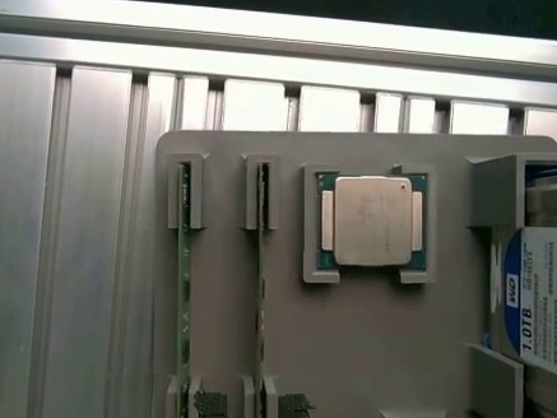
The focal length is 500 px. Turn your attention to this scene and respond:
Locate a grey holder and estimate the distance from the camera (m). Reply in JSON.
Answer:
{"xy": [332, 337], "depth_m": 0.256}

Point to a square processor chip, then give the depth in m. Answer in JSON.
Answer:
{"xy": [374, 221], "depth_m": 0.247}

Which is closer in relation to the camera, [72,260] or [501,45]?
[72,260]

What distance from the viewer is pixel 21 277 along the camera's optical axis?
9.56 inches

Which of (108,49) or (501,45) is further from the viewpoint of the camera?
(501,45)

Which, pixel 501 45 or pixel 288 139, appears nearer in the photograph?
pixel 288 139

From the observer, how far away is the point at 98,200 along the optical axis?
0.249 meters

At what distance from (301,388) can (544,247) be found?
0.128m

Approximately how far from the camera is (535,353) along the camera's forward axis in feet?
0.733

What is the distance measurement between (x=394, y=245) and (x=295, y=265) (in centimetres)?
4.9

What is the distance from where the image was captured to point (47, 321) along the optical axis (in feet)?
0.798

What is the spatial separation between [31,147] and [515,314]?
24.8cm

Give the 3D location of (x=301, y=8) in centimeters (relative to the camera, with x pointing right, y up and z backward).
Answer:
(5.0, 45.5, -115.0)

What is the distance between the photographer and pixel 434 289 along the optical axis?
10.40 inches

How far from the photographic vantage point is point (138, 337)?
0.249 m

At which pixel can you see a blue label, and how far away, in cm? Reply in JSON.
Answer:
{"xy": [513, 291], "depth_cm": 24.1}

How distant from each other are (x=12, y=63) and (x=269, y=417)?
21.9cm

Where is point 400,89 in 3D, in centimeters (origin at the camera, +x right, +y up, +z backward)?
(6.4, 6.3, -27.2)

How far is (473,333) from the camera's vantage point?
267 mm

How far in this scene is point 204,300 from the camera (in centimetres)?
24.8
